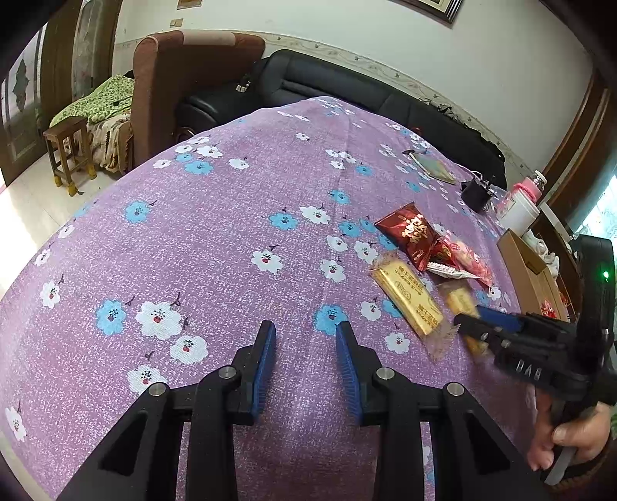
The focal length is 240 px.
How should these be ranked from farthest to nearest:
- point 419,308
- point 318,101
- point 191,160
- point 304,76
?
point 304,76 → point 318,101 → point 191,160 → point 419,308

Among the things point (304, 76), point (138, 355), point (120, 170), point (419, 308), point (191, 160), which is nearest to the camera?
point (138, 355)

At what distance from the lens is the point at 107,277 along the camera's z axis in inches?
4.27

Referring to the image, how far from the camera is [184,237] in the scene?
5.80 inches

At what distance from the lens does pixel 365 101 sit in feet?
3.765

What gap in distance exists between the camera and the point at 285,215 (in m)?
0.197

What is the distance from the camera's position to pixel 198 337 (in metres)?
0.115

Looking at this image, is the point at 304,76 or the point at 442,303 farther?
the point at 304,76

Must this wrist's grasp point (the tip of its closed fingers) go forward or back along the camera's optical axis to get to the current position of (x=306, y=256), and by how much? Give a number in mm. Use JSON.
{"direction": "forward", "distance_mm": 46}

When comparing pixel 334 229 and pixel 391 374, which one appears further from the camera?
pixel 334 229

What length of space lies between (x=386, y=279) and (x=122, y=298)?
0.187 meters

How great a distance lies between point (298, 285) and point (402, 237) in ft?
0.386

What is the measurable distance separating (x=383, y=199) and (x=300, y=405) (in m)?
0.244

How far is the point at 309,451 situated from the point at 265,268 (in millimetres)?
118

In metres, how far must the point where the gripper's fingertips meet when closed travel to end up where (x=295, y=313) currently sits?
0.017

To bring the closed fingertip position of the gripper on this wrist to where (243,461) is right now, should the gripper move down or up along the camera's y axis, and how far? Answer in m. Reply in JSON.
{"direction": "down", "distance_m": 0.060}

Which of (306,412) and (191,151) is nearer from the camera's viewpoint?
(306,412)

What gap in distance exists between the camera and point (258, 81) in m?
1.175

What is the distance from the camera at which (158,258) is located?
131 millimetres

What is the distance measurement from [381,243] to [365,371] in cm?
15.8

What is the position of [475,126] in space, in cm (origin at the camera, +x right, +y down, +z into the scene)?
(122.1, -100.1, 114.0)

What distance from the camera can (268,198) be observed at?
202 millimetres

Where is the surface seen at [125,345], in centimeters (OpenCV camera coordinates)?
(-9.3, 4.2, 9.2)

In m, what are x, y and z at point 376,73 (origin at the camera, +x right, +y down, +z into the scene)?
(0.490, -1.317, 1.160)

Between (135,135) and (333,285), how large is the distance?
1.382 meters

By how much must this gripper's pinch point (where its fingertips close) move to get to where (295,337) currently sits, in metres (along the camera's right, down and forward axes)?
(-0.005, 0.008, 0.005)

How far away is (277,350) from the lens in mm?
128
